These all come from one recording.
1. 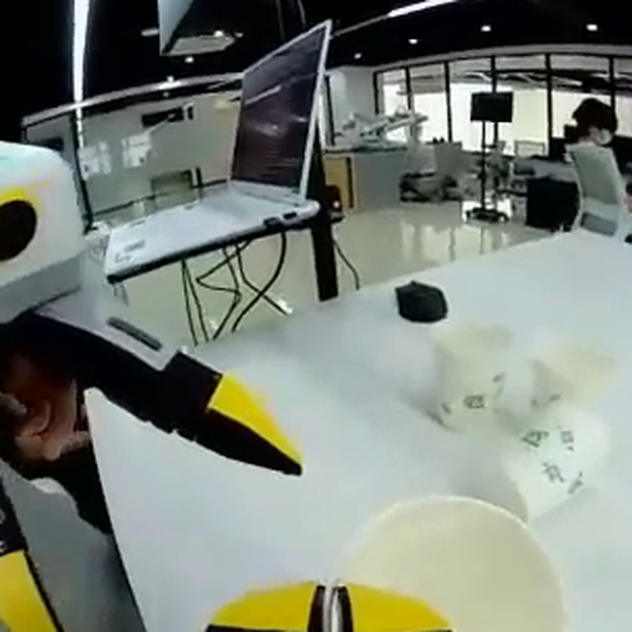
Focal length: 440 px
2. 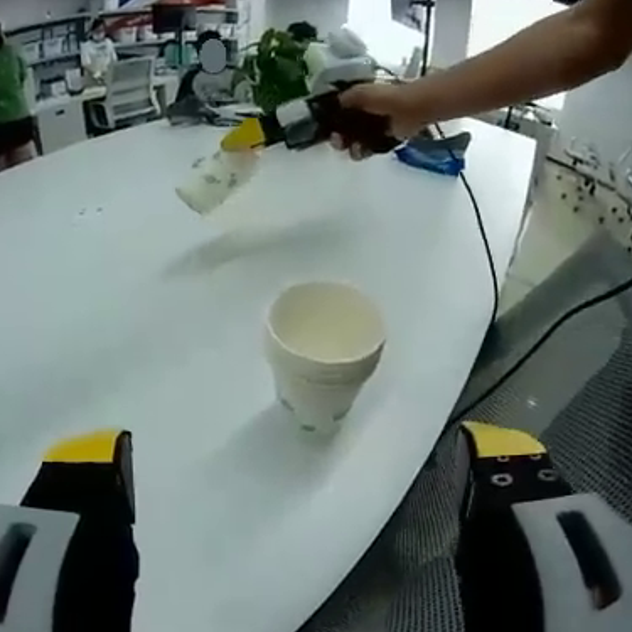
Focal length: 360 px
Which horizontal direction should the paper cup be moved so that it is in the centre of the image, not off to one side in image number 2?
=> right
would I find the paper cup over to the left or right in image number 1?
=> right
